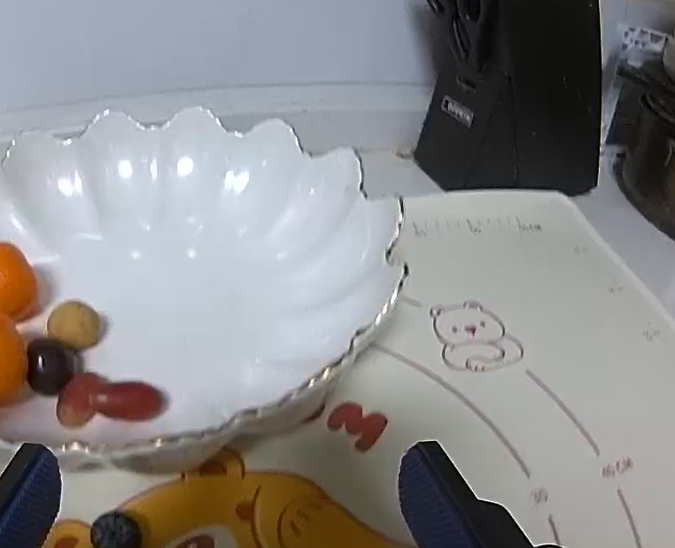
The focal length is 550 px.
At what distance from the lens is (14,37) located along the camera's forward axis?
13.76 inches

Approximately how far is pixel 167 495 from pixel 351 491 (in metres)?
0.081

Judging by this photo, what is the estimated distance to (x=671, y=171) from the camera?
44.6 centimetres

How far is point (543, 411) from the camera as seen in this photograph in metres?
0.281

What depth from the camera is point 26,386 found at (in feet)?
0.751

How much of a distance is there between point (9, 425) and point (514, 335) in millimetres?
283

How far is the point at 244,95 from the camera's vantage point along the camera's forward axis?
45.1cm

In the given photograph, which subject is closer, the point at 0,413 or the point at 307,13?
the point at 0,413

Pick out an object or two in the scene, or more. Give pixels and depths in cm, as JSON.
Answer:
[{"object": "blueberry", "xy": [117, 533], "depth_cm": 18.3}, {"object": "white scalloped bowl", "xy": [221, 206], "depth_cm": 35.8}, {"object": "knife block", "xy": [513, 65], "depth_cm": 38.0}]

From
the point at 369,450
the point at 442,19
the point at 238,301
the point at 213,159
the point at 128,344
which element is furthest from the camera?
the point at 442,19

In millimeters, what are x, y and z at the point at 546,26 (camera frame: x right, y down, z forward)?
(166, -186, 366)

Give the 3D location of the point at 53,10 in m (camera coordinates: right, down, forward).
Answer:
(-0.211, -0.213, 0.350)

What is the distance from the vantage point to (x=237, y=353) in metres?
0.279

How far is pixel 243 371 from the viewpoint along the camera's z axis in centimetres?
26.8

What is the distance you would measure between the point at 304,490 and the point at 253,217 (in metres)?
0.186

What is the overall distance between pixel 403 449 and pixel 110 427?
0.138m

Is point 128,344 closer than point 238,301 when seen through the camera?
Yes

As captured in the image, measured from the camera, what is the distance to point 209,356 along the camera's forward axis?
27.6cm
